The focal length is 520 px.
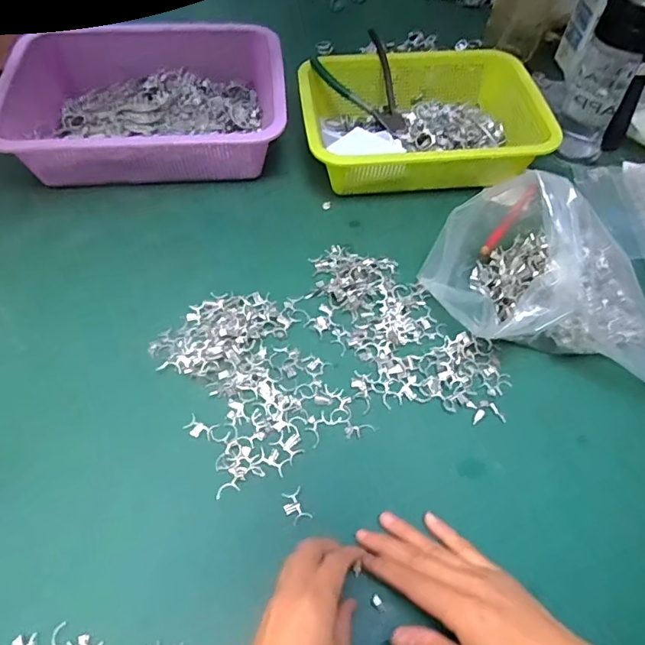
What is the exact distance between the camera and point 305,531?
0.387 m

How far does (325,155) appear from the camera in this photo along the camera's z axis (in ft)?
1.799

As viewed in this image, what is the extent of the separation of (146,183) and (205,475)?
0.359 metres

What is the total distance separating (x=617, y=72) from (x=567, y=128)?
3.11 inches

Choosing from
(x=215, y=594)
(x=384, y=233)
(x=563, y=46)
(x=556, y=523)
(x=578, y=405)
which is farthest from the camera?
(x=563, y=46)

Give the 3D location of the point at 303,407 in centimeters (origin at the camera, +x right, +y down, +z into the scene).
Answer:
(-1.6, 7.2, 44.2)

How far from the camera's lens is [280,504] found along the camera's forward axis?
396mm

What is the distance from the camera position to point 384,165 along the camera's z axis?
56.4 cm

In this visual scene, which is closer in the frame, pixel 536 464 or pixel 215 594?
pixel 215 594

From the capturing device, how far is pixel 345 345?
18.82 inches

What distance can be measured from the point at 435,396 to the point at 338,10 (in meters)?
0.688

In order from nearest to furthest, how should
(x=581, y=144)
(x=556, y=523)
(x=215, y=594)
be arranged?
(x=215, y=594)
(x=556, y=523)
(x=581, y=144)

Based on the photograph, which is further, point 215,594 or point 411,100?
point 411,100

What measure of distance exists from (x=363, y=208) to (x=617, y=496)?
1.225ft

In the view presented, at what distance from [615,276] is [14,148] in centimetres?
60.0

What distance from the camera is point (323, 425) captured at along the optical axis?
434 mm

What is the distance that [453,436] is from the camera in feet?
1.421

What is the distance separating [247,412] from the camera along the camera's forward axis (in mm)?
437

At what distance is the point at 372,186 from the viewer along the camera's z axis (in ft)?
1.934

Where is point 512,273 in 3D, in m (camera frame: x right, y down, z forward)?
(0.173, -0.044, 0.477)

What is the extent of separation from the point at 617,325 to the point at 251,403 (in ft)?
1.109

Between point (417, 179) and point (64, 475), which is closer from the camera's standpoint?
point (64, 475)

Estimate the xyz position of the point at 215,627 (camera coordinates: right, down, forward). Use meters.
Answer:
(-0.072, 0.205, 0.354)
